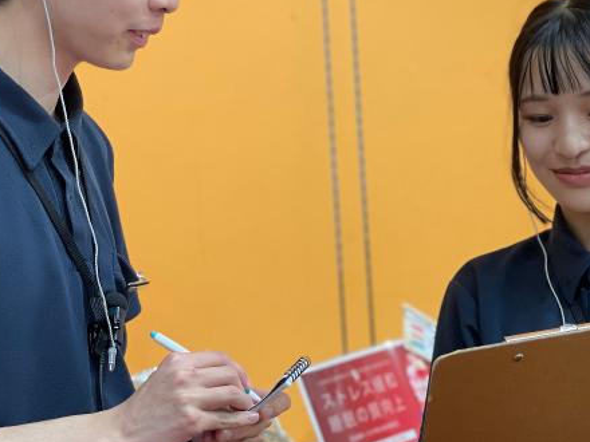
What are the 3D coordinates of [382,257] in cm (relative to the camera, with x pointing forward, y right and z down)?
(268, 20, 8)

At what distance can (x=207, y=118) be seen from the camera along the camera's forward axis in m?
2.43

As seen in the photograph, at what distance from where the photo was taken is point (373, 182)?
8.69ft

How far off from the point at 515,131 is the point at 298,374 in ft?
1.51

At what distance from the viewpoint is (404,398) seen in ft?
7.38

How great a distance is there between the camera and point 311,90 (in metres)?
2.54

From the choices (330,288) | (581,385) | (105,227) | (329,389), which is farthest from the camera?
(330,288)

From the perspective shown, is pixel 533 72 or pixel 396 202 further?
pixel 396 202

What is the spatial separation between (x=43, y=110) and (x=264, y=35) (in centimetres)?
125

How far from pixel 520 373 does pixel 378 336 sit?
161 centimetres

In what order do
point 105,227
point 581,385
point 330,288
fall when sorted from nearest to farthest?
point 581,385 → point 105,227 → point 330,288

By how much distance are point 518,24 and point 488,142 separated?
0.29m

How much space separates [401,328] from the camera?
2.73m

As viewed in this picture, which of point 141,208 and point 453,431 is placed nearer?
point 453,431

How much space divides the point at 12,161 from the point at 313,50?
1.37 meters

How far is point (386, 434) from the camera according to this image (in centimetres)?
219

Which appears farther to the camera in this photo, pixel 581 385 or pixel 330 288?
pixel 330 288

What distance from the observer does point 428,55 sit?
268 cm

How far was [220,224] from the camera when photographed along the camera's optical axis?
2.47m

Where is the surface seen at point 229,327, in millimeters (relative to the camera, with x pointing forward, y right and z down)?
(2502, -135, 223)

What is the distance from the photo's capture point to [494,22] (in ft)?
9.07

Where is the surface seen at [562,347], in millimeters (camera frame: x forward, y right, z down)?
(1096, 249, 118)

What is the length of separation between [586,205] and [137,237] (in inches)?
45.1
